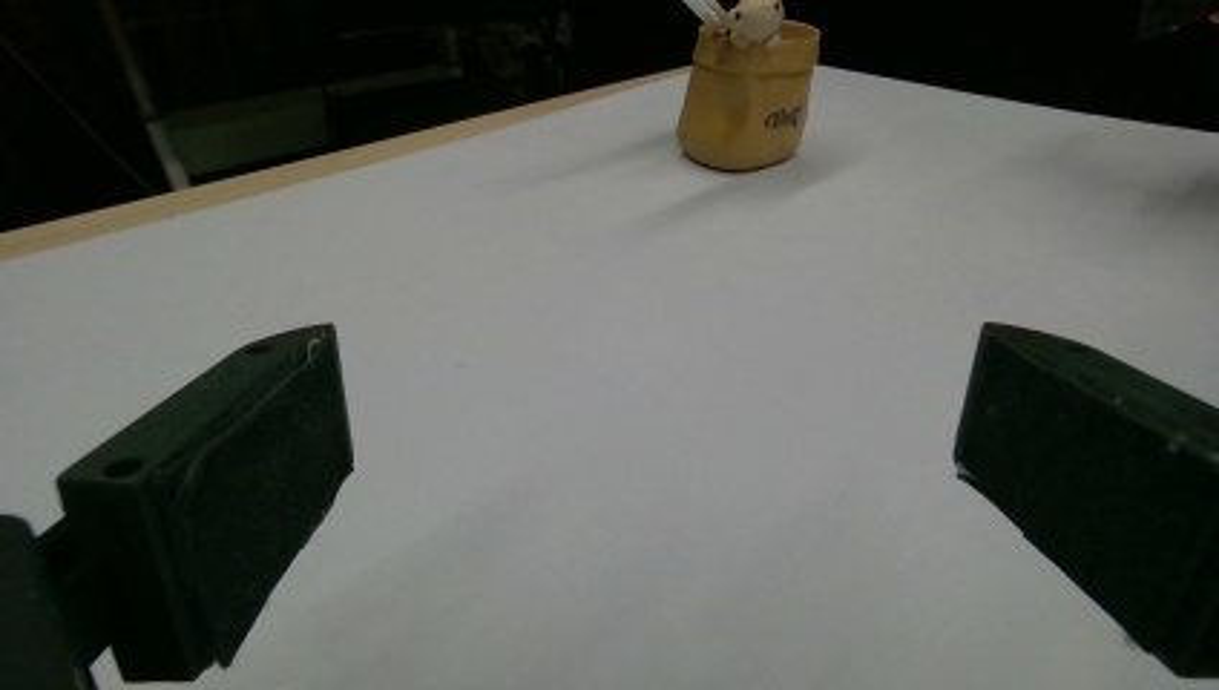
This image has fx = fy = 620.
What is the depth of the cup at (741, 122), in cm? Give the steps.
Actual size ≈ 7.3 cm
Endpoints: (733, 171), (756, 44)
Apparent size = √((756 − 733)² + (171 − 44)²) = 129 px
Depth = focal length × actual size ÷ apparent size = 620 × 7.3 ÷ 129 = 35.1 cm
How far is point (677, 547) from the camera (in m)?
0.17
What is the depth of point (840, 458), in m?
0.20
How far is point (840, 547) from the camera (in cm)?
16.9
